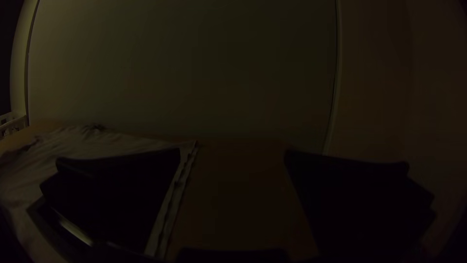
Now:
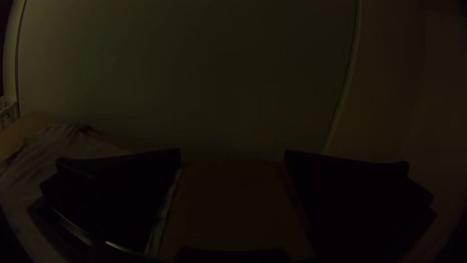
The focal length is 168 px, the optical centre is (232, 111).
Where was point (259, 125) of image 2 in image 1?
[265, 108]
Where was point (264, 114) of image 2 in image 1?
[269, 97]
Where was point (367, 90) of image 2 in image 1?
[359, 67]
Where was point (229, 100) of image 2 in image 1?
[236, 86]
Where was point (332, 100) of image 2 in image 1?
[328, 80]
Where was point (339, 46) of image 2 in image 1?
[325, 31]
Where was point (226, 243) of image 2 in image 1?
[249, 199]
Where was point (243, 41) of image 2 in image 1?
[242, 35]
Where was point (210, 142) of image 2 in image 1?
[223, 128]
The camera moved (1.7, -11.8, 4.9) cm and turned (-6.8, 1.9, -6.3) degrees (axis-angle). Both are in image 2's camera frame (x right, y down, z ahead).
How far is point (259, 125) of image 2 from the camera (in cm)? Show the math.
Match in image 1: (265, 108)
Lens distortion: small
Corrected for the turn = (265, 108) rotated by (6.8, -1.9, 6.3) degrees = (261, 91)
Disparity in y = 91 − 125 = -34 px
Pixels from centre = 91 − 111 = -20 px
Depth = (focal length × move down − pixels from centre × move ahead) ÷ disparity = (168 × (-11.8) − (-20) × 4.9) ÷ (-34) = (-1982.4 − (-98)) ÷ (-34) = -1884.4 ÷ (-34) = 55.4 cm
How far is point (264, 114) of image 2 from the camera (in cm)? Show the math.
Match in image 1: (269, 97)
Lens distortion: small
Corrected for the turn = (269, 97) rotated by (6.8, -1.9, 6.3) degrees = (266, 81)
Disparity in y = 81 − 114 = -33 px
Pixels from centre = 81 − 111 = -30 px
Depth = (focal length × move down − pixels from centre × move ahead) ÷ disparity = (168 × (-11.8) − (-30) × 4.9) ÷ (-33) = (-1982.4 − (-147)) ÷ (-33) = -1835.4 ÷ (-33) = 55.6 cm
